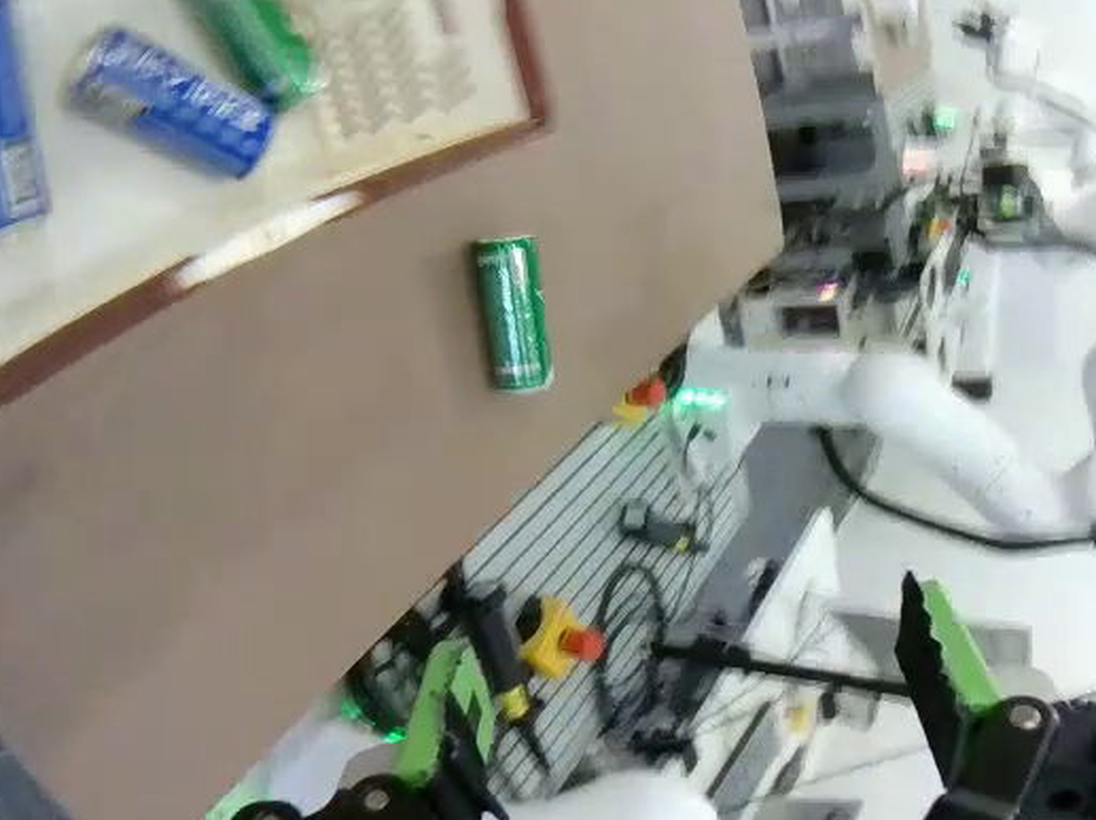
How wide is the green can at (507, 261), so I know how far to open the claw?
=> 4.8 centimetres
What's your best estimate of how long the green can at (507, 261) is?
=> 13.0 centimetres
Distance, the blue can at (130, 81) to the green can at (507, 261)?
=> 34.0 centimetres
